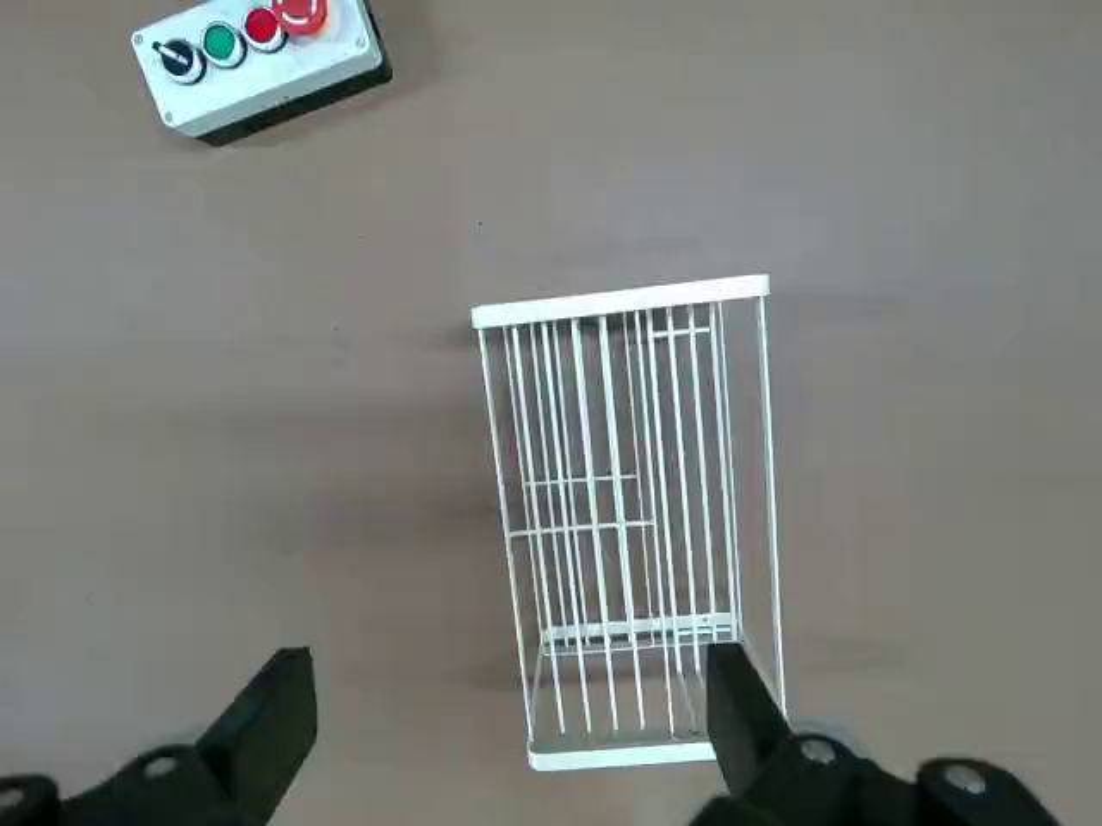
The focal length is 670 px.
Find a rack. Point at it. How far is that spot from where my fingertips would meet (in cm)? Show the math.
Where the fingertips would meet: pixel (516, 649), depth ~ 15.6 cm
Rack: pixel (629, 518), depth ~ 59.6 cm
Forward = object depth - fingertip depth = 59.6 - 15.6 = 44.0 cm
Right of the fingertips ~ 7.6 cm
Down from the fingertips ~ 3.7 cm
Total distance = sqrt(forward**2 + right**2 + down**2) = sqrt(44.0**2 + 7.6**2 + 3.7**2) = 44.8 cm
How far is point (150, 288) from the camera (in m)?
0.583
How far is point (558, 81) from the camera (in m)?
0.541
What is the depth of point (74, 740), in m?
0.657
